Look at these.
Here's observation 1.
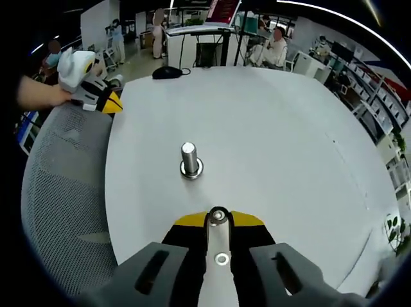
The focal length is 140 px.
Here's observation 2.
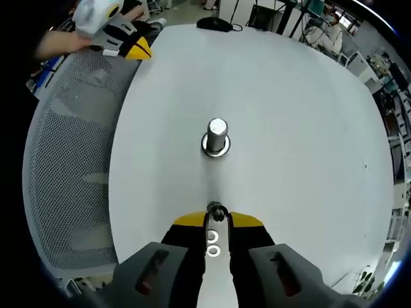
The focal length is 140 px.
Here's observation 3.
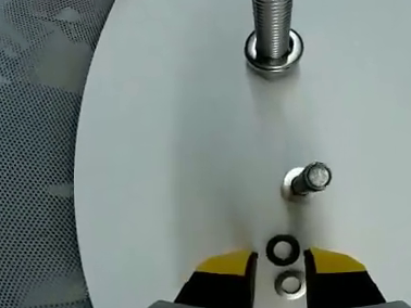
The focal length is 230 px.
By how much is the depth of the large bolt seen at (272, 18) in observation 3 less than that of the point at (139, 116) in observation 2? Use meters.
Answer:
0.102 metres
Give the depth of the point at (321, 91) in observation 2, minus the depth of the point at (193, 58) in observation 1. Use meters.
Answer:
-1.465 metres
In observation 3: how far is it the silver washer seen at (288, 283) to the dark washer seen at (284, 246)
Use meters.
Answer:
roughly 0.023 metres
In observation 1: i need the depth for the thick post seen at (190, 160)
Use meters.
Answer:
roughly 0.170 metres
